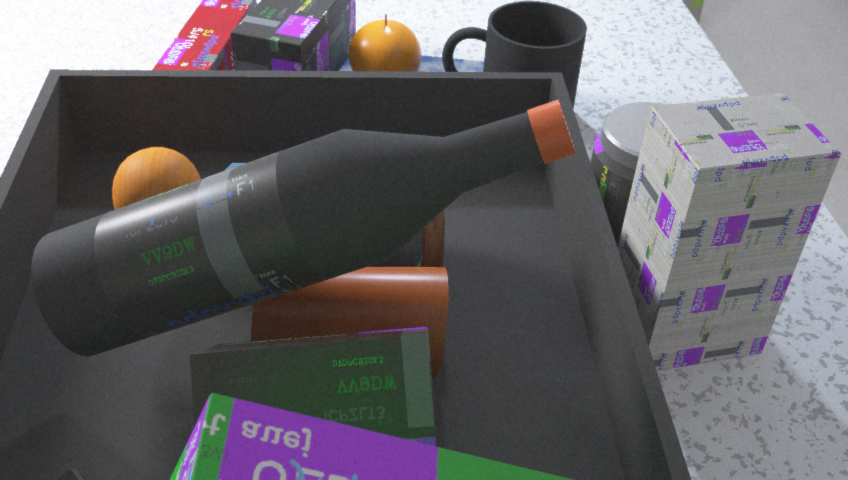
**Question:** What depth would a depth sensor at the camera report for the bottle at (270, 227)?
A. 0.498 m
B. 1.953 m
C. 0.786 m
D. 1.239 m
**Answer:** A.

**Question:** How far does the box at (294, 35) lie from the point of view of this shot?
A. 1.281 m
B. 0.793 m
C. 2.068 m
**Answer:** B.

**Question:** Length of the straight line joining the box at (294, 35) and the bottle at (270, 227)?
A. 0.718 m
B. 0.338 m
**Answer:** B.

